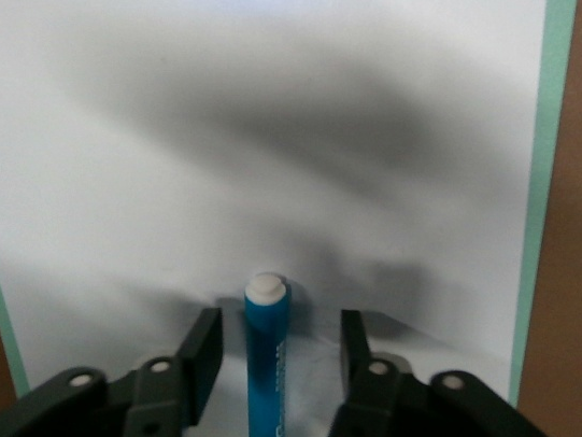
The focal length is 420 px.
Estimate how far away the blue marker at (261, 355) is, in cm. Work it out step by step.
Physical size ≈ 1.5 cm
Endpoints: (246, 355), (285, 355)
Size in pixels = 285 − 246 = 39 px
Depth = focal length × physical size / size in pixels = 420 × 1.5 / 39 = 16.2 cm
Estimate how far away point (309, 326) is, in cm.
16.8
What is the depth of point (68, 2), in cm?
14.0
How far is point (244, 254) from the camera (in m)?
0.16
